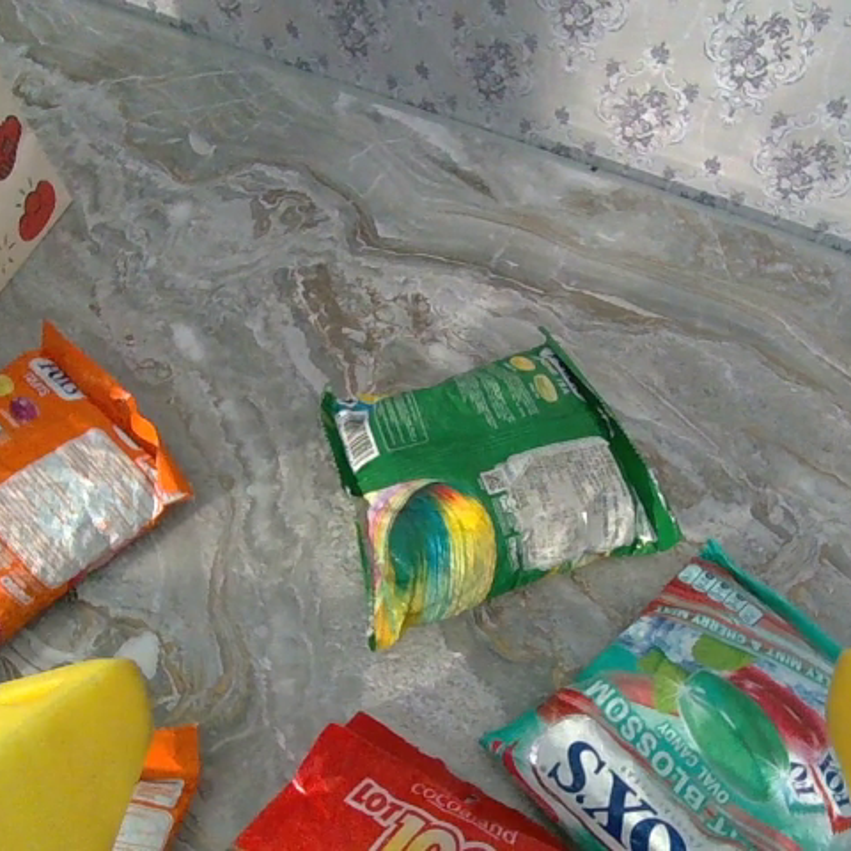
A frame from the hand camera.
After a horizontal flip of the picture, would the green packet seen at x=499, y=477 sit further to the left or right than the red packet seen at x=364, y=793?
left
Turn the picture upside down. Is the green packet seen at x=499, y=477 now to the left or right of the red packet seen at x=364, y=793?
left
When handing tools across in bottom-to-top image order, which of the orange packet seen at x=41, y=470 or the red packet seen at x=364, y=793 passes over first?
the red packet
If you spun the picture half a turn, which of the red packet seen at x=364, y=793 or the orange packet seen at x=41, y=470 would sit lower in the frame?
the orange packet
